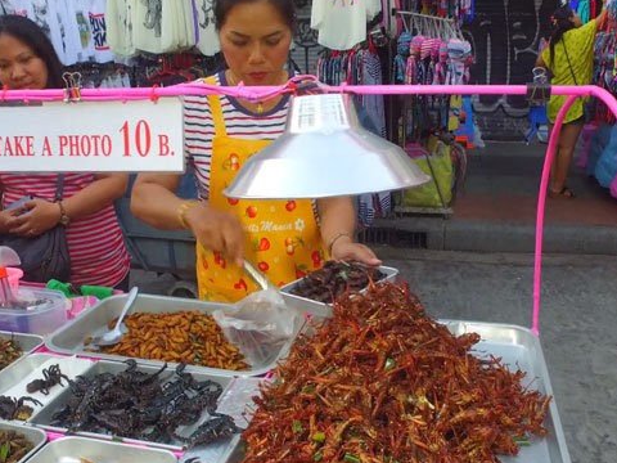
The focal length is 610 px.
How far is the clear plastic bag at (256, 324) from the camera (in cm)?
208.6
